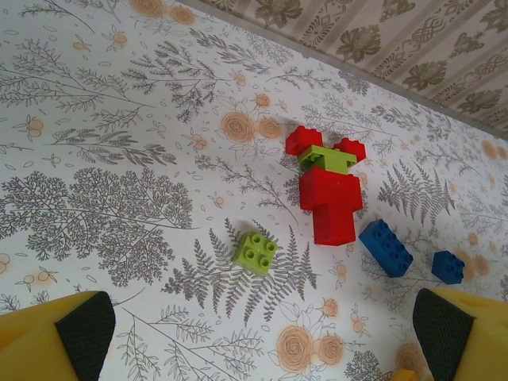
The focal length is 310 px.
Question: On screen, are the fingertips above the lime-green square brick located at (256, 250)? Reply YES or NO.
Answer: NO

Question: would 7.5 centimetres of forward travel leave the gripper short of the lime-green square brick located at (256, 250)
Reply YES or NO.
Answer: YES

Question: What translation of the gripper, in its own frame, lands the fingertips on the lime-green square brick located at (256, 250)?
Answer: 0.2 centimetres left, 10.6 centimetres down, 16.9 centimetres forward

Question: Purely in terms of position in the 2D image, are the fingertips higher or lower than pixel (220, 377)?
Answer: higher

